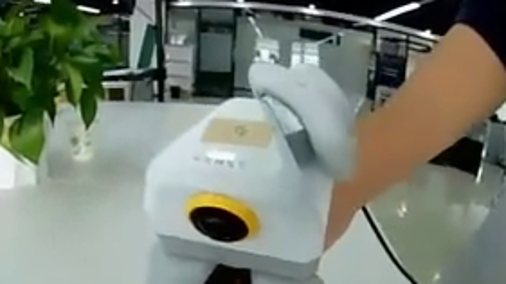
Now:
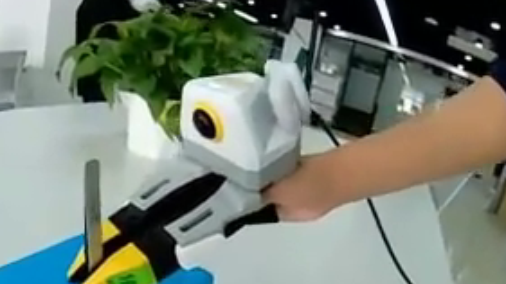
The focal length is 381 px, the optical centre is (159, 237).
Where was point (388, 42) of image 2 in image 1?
[234, 0]
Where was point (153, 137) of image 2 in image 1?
[3, 165]
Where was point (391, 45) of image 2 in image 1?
[238, 2]
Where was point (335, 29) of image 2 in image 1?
[179, 0]
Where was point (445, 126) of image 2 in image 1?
moved
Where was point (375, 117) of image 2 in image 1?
[235, 75]
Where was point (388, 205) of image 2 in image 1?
hidden
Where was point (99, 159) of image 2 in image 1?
out of view
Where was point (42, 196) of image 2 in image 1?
out of view
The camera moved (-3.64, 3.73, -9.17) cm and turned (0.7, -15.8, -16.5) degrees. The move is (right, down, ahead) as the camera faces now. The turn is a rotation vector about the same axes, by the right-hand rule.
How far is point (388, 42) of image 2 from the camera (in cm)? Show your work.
Same point in image 1: (234, 0)
Lens distortion: too large to triangulate
Depth by eye: about 437.6 cm
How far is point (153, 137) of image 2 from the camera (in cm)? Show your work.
Same point in image 1: (3, 165)
Lens distortion: too large to triangulate
Depth by eye: about 74.1 cm
